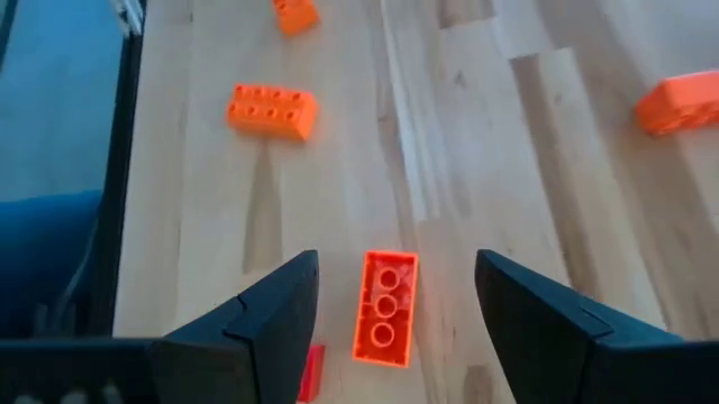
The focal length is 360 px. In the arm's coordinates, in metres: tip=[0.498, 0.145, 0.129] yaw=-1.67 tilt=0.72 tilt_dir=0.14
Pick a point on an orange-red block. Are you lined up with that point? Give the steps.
Orange-red block: at (385, 308)
Going straight down, the gripper lands at: (426, 298)
Gap right in the image ≈ -0.023 m
Gap up in the image ≈ -0.006 m
Image right, in the arm's axes = (cos(yaw), sin(yaw)) = (cos(-1.67), sin(-1.67)) = (-0.099, -0.995)
Image up, in the arm's axes = (-sin(yaw), cos(yaw)) = (0.995, -0.099)
Move = gap right * image right + gap up * image up = -0.023 * (-0.099, -0.995) + (-0.006) * (0.995, -0.099) = (-0.004, 0.023) m
Target = tip + move = (0.498, 0.145) + (-0.004, 0.023) = (0.494, 0.168) m
Length of the move = sqrt((-0.004)^2 + 0.023^2) = 0.023 m
Lined up (within 0.02 m)? 0.023 >= 0.02, so no
